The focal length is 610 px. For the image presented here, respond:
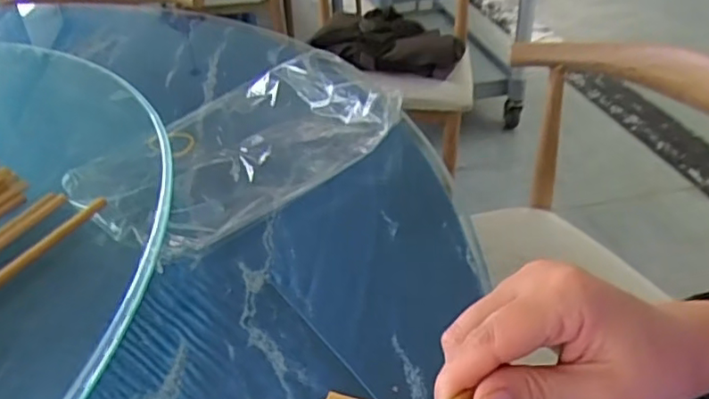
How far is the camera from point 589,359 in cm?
25.5

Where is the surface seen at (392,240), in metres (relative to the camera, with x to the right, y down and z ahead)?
(0.029, 0.031, 0.468)

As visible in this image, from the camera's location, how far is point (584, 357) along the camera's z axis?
10.07 inches

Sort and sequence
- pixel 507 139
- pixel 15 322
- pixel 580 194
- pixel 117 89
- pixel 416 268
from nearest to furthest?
pixel 15 322, pixel 416 268, pixel 117 89, pixel 580 194, pixel 507 139

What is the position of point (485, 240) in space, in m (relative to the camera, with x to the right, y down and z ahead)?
(0.197, 0.061, 0.928)

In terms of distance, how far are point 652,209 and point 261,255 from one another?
1471mm

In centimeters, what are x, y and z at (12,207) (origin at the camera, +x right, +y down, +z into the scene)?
(-26.1, 0.6, 46.1)

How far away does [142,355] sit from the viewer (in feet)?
1.263

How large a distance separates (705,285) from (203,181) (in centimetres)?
133.8

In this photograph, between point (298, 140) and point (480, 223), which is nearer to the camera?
point (298, 140)

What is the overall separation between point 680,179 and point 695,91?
1089mm

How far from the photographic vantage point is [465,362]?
247 millimetres

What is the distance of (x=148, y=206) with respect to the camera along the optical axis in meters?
0.485

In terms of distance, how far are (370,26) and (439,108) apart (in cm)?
27.2

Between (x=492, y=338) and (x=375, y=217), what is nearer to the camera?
(x=492, y=338)

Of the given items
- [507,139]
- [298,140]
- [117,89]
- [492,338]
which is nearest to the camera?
[492,338]

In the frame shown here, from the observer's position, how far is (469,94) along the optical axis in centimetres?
136.4

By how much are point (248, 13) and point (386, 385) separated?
7.478 feet

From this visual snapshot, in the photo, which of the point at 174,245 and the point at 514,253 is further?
the point at 514,253

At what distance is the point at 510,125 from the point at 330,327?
1760mm

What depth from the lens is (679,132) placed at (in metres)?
1.931

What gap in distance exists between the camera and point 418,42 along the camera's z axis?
4.615 feet

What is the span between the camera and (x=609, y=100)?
2.120 metres
